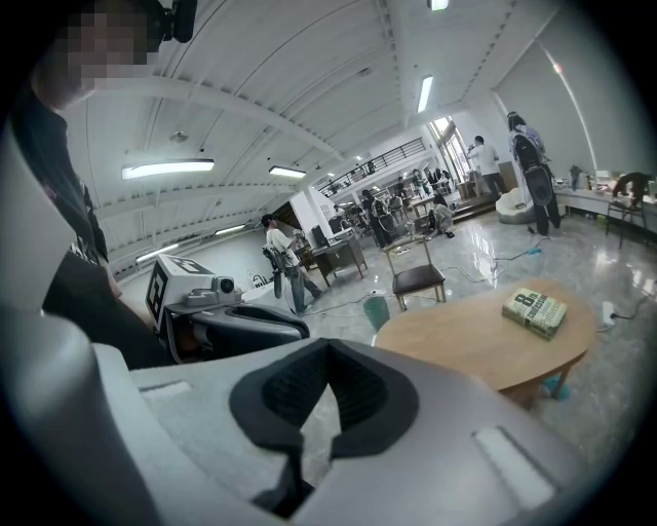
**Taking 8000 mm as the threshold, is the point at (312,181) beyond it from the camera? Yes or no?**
no

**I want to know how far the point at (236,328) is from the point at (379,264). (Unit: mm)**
The point at (236,328) and the point at (379,264) sit about 3056 mm from each other.

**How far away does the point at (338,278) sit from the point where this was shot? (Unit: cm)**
The estimated depth of the point at (338,278) from the camera is 330.8 cm.

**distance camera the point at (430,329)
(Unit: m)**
The estimated depth of the point at (430,329) from the camera is 0.608 m.

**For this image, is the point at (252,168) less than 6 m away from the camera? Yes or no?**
yes

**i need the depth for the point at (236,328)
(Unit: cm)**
Measured from the camera, the point at (236,328) is 11.0 cm away.

